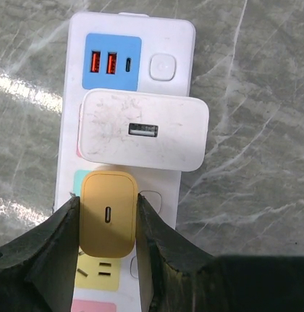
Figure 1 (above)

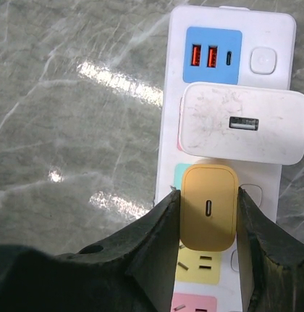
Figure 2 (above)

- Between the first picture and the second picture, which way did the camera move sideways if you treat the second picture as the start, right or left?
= right
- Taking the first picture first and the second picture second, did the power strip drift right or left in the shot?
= right
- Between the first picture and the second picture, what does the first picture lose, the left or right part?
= left
